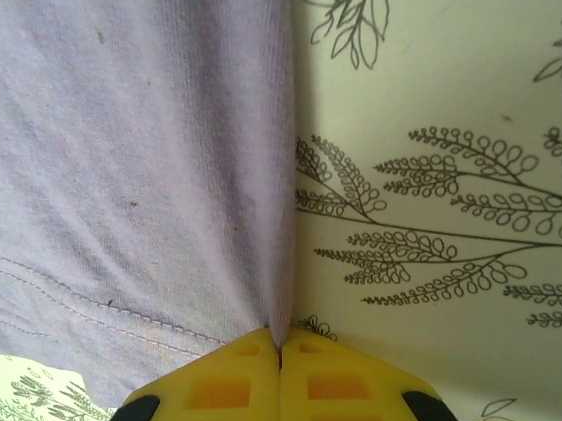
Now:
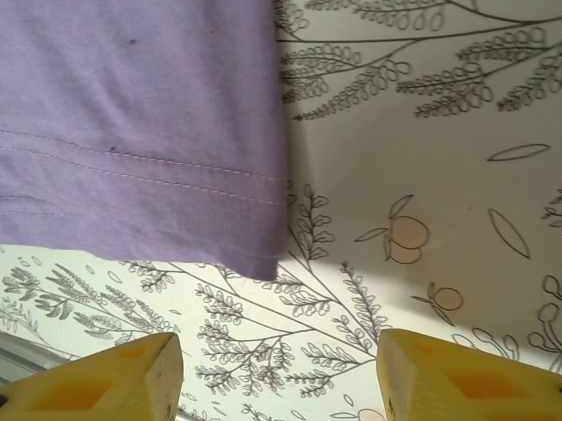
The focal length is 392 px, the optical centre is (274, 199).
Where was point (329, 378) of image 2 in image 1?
out of view
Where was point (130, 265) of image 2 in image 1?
hidden
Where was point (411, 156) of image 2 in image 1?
[517, 362]
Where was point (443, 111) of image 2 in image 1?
out of view
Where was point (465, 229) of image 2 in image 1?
out of view
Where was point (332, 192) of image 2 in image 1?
hidden
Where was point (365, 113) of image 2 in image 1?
[458, 310]
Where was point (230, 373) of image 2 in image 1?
out of view
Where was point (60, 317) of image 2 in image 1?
out of view
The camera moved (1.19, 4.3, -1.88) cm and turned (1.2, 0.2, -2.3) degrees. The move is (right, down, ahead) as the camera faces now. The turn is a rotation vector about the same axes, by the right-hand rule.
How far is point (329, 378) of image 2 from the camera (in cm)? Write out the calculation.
Match in image 1: out of view, so can't triangulate
Depth ≈ 12.6 cm
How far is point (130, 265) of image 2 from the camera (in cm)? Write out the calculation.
Match in image 1: hidden, so can't triangulate
Depth ≈ 14.6 cm
